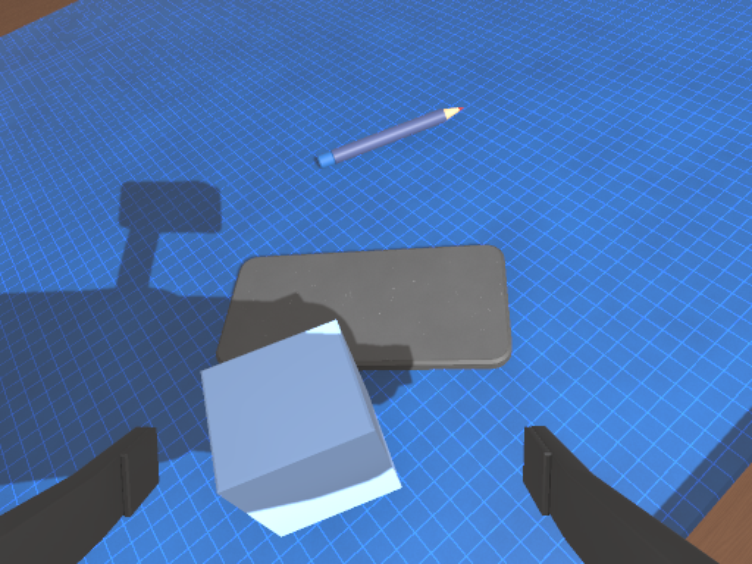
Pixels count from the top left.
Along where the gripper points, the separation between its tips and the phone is 13.1 centimeters.
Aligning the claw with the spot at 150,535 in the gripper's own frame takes 9.0 centimeters left and 7.3 centimeters down.
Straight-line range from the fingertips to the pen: 25.8 centimeters.
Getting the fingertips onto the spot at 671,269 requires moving 16.0 centimeters right, 4.0 centimeters up and 12.5 centimeters forward.
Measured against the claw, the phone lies right.
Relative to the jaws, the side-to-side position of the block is 1.7 centimeters left.
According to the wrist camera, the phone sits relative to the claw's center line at 2.1 centimeters up.
